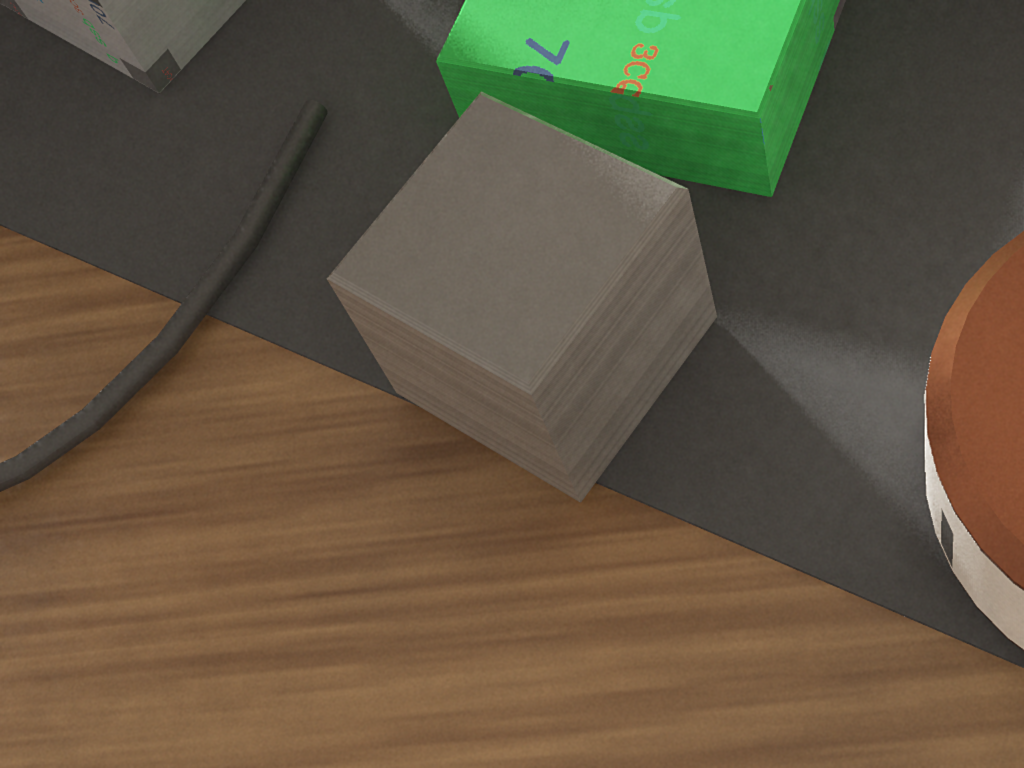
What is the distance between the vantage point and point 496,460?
31.9 cm

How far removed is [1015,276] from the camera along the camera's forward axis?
0.892 feet

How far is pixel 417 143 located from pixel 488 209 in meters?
0.08

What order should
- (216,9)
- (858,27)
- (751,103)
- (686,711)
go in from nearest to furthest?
(686,711), (751,103), (858,27), (216,9)

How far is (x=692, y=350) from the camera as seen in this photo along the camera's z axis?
0.32 meters

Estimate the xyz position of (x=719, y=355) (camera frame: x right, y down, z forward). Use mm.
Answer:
(41, -6, 318)

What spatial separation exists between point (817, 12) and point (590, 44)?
1.87 inches

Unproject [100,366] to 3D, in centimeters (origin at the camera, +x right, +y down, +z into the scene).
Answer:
(-8.9, -0.4, 35.2)

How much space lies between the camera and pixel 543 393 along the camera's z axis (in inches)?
10.76

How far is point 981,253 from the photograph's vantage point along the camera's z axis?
315 millimetres

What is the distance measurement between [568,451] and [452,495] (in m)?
0.04

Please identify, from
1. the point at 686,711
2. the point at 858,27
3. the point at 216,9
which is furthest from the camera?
the point at 216,9

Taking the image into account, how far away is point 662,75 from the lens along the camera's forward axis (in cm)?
31.8

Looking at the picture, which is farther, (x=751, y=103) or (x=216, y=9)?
(x=216, y=9)

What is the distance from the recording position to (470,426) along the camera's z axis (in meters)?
0.31

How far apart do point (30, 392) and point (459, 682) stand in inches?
4.79

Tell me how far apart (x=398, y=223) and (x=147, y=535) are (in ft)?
0.29

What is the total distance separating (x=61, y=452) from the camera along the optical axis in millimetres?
338

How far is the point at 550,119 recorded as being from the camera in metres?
0.34

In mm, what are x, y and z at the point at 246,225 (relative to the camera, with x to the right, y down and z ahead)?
(-58, -35, 352)

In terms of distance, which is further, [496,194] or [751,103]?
[751,103]
